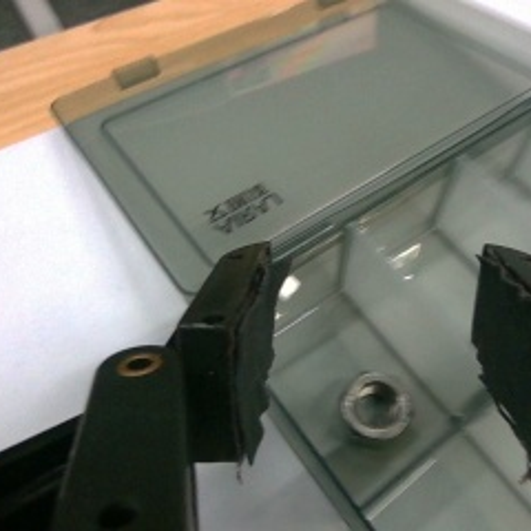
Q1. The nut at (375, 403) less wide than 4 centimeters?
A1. yes

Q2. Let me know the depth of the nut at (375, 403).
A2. 15.7 centimeters

